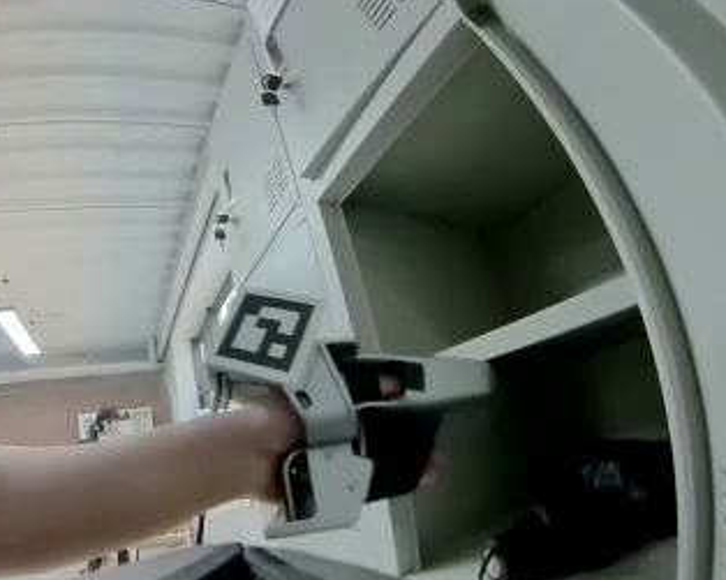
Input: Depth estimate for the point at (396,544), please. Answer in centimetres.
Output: About 29.5 centimetres.
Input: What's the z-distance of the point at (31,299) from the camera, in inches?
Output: Around 97.1 inches.
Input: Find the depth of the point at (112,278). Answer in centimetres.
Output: It's 278.4 centimetres away.
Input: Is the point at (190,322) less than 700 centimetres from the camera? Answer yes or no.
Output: Yes
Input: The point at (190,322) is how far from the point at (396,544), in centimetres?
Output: Best guess: 377.8 centimetres.
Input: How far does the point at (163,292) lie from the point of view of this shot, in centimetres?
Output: Around 332.7 centimetres.
